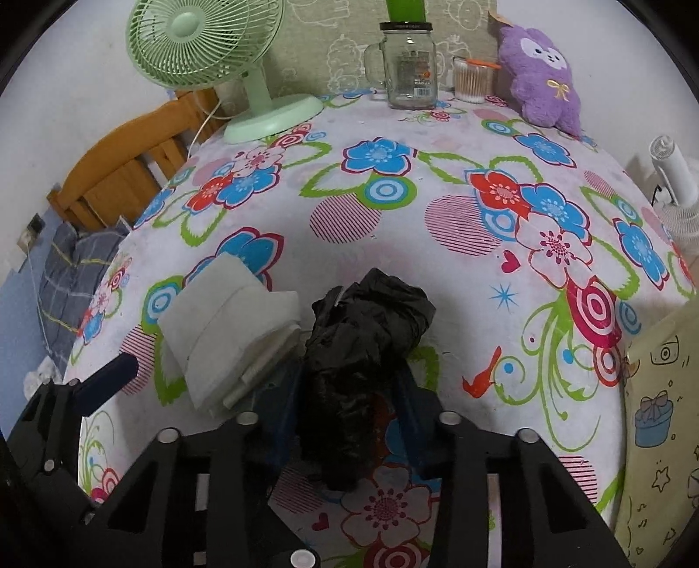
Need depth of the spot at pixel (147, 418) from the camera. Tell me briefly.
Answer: It's roughly 5.2 inches from the lens.
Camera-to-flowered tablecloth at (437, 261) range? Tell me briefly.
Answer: It's roughly 6.3 inches from the lens.
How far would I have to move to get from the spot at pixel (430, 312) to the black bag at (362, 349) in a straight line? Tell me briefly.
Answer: Roughly 1.8 inches in a straight line.
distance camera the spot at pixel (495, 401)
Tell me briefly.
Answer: I'd say 4.4 inches.
